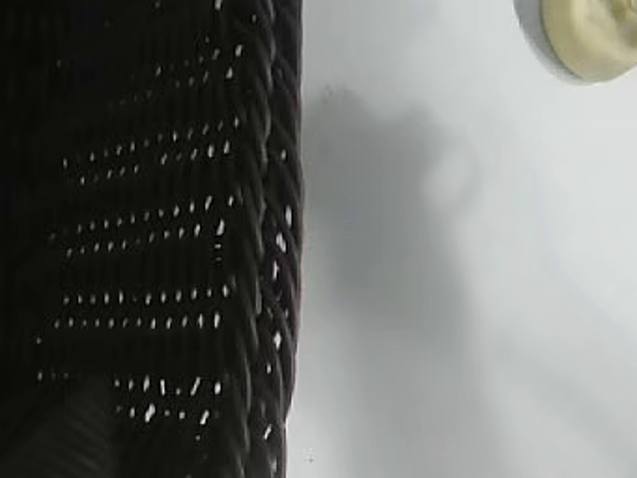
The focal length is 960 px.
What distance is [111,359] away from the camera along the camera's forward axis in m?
0.274

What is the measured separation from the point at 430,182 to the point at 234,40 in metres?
0.191

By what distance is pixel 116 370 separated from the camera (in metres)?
0.270

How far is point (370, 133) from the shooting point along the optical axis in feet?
1.357

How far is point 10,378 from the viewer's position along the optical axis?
30.9 centimetres

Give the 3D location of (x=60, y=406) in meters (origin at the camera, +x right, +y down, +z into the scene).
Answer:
(-0.028, 0.018, 0.110)

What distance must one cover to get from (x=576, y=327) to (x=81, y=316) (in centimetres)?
26.0

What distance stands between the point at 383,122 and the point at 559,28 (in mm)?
125

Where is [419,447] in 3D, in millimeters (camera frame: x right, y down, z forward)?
(41, 85, 397)

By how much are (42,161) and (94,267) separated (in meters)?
0.051

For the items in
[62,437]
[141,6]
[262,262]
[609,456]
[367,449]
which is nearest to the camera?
[62,437]

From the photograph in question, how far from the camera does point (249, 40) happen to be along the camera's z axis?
24.8 centimetres

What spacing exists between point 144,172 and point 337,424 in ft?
0.478

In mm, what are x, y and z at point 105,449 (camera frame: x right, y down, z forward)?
(-25, 25, 121)

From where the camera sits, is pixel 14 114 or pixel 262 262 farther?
pixel 14 114

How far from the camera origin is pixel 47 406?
4.35 inches

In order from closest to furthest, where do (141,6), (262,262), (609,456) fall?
(262,262) < (141,6) < (609,456)

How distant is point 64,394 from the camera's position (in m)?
0.113

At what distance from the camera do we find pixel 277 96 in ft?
0.802

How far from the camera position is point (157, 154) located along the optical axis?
27.4 cm

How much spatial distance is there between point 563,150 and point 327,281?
16.6 centimetres

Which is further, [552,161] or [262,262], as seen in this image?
[552,161]
